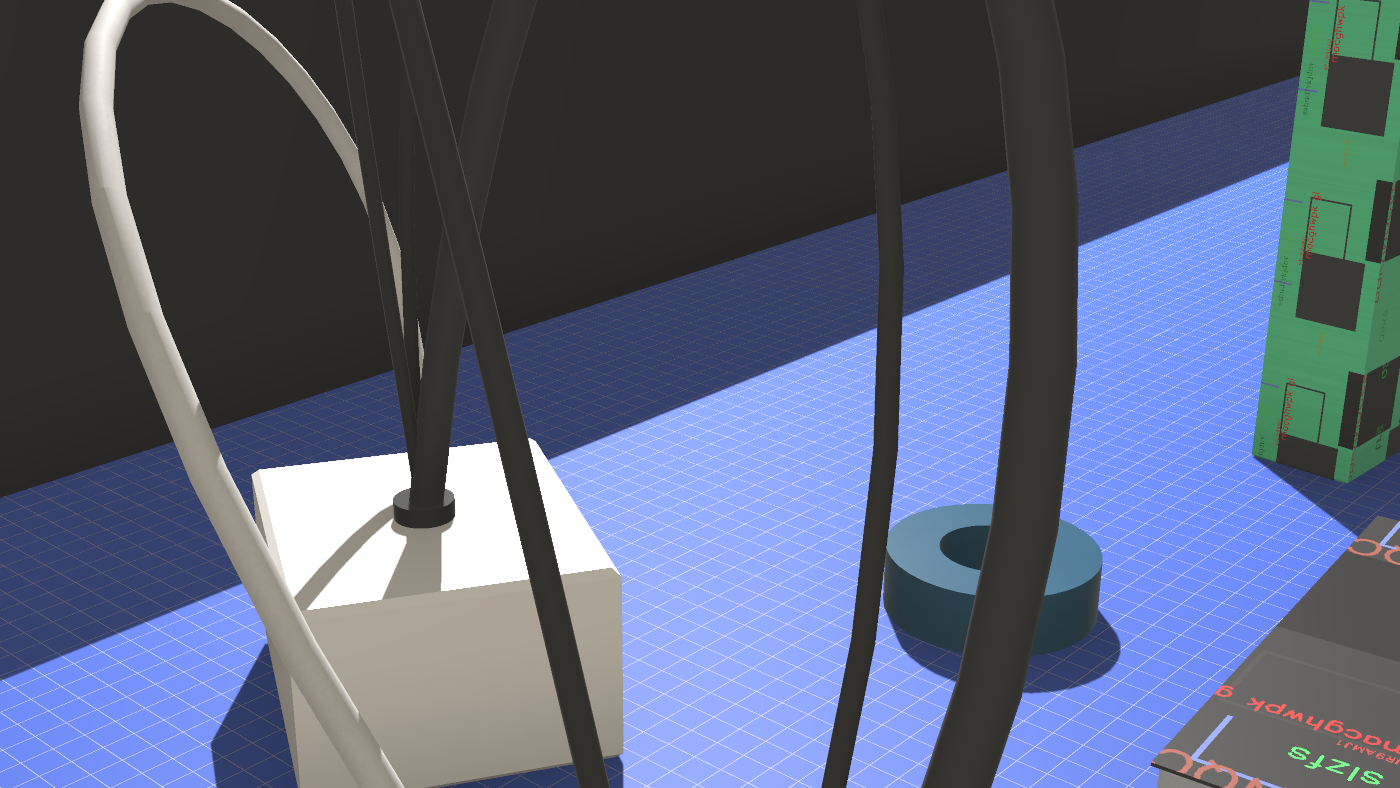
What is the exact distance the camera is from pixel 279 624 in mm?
236

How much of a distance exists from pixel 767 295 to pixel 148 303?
58.3 centimetres

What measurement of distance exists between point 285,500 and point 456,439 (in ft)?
0.60

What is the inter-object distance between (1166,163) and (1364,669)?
2.137 ft

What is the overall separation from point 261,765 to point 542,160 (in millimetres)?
398

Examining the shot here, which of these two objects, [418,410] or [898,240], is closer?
[898,240]

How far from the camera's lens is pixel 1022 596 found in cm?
23.2

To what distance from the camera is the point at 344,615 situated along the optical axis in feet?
1.36

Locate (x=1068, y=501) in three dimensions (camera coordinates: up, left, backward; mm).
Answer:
(-37, -126, -604)

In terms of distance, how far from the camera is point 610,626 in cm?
43.7

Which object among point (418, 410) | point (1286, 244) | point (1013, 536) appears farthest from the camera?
point (1286, 244)

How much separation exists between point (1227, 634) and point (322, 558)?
262 millimetres

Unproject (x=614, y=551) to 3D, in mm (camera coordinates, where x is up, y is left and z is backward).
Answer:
(-50, 27, -565)

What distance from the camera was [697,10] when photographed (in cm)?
84.5

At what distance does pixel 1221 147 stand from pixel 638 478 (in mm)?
630

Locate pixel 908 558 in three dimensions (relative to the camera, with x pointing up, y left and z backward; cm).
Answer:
(-4.8, -6.1, -51.9)

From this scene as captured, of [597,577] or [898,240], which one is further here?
[597,577]

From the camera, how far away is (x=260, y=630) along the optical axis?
515mm

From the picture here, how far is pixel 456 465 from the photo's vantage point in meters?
0.49

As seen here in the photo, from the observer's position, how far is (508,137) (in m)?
0.77

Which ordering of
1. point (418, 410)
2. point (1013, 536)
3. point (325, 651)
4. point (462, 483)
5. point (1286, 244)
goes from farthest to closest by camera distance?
1. point (1286, 244)
2. point (462, 483)
3. point (418, 410)
4. point (325, 651)
5. point (1013, 536)

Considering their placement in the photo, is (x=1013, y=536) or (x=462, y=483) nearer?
(x=1013, y=536)

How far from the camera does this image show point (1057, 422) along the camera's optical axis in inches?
9.07
